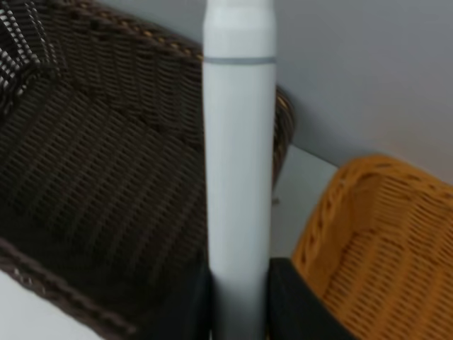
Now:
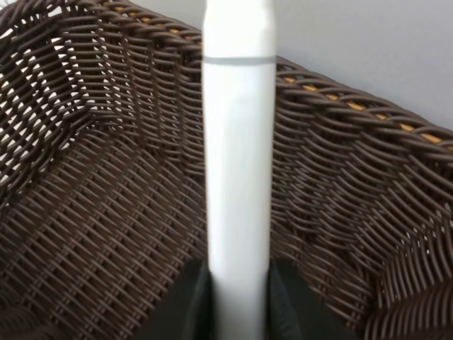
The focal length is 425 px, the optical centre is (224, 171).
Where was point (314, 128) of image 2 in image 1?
[183, 73]
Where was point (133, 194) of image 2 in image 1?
[73, 124]
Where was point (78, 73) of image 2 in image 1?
[21, 35]
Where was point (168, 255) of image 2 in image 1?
[102, 164]
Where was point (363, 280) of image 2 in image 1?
hidden
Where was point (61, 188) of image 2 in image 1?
[20, 123]
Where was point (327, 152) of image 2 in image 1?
[194, 89]
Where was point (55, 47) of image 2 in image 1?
[2, 19]
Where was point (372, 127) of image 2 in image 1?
hidden
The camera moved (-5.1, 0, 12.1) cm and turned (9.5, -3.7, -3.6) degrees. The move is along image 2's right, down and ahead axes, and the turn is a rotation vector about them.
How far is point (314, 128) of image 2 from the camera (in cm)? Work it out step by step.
Match in image 1: (183, 73)
Lens distortion: small
Corrected for the turn = (183, 73) rotated by (-9.5, 3.7, 3.6) degrees = (215, 144)
Shift in x = 215 - 314 = -99 px
Pixels from centre = 215 - 224 = -9 px
Depth = (focal length * move right - pixels from centre * move ahead) / shift = (425 * (-5.1) - (-9) * 12.1) / (-99) = (-2167.5 - (-108.9)) / (-99) = -2058.6 / (-99) = 20.8 cm
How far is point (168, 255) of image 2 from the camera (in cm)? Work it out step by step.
Match in image 1: (102, 164)
Lens distortion: small
Corrected for the turn = (102, 164) rotated by (-9.5, 3.7, 3.6) degrees = (129, 228)
Shift in x = 129 - 168 = -39 px
Pixels from centre = 129 - 224 = -95 px
Depth = (focal length * move right - pixels from centre * move ahead) / shift = (425 * (-5.1) - (-95) * 12.1) / (-39) = (-2167.5 - (-1149.5)) / (-39) = -1018 / (-39) = 26.1 cm
